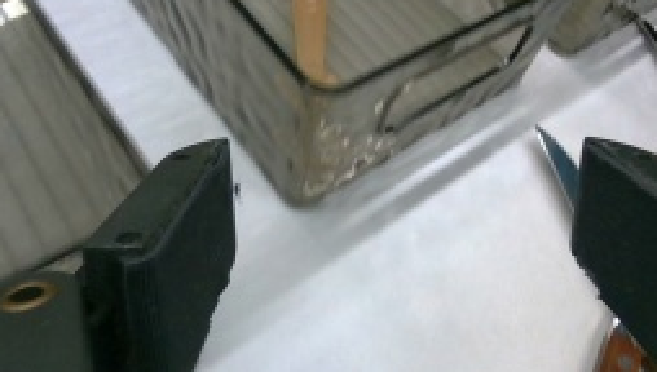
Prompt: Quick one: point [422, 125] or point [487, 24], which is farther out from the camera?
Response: point [422, 125]

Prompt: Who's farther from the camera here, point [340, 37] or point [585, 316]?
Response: point [340, 37]

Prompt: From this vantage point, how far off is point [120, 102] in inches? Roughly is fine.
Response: 10

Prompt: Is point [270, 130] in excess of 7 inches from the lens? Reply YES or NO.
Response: YES.

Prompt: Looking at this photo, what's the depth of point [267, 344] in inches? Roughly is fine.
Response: 8

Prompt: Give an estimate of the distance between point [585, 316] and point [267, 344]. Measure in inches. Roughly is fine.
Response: 5

